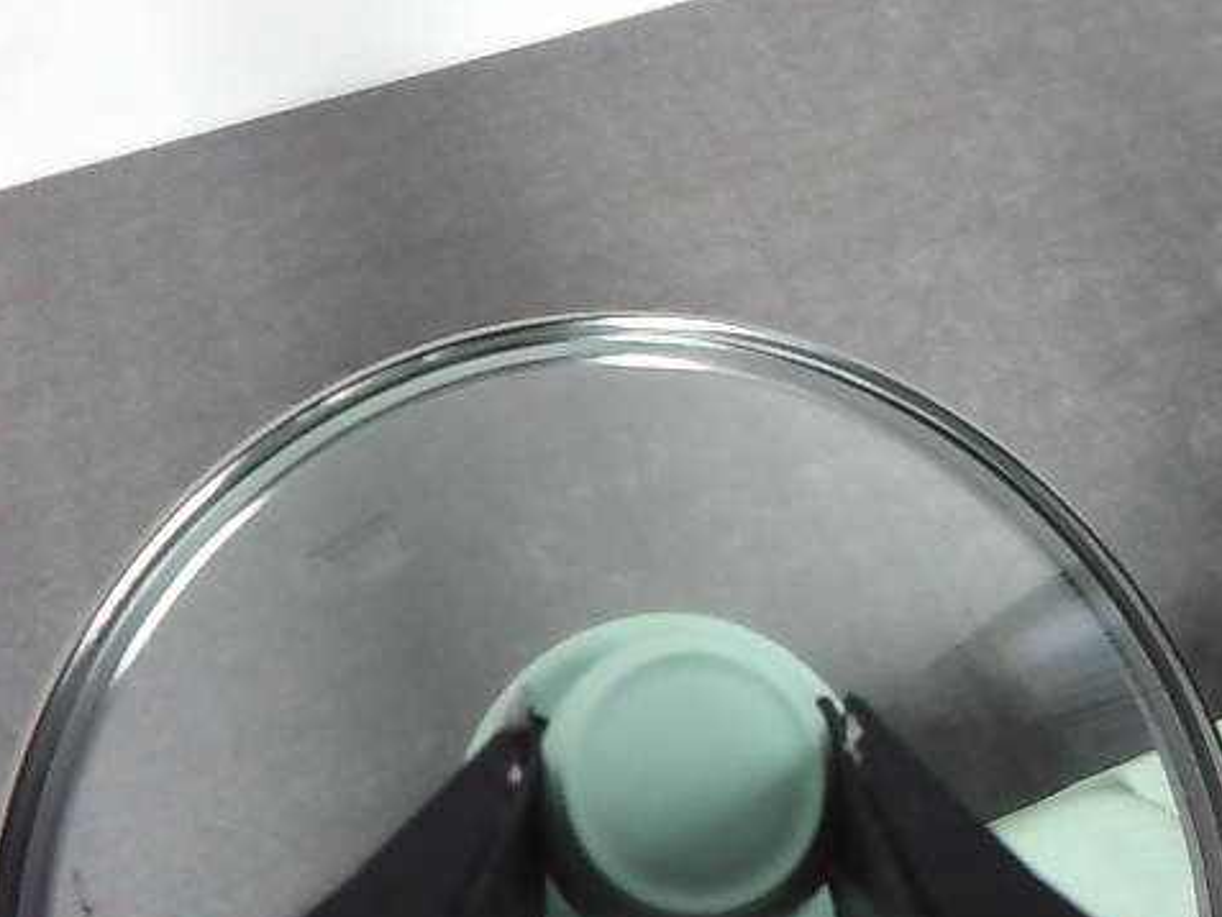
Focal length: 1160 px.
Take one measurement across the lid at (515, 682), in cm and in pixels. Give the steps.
Real size: about 15.0 cm
Opposite edges: (50, 697), (1177, 663)
Size in pixels = sqrt((1177 - 50)^2 + (697 - 663)^2) = 1128 px
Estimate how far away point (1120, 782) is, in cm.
26.0
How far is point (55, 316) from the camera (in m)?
0.446
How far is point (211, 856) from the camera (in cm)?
36.0
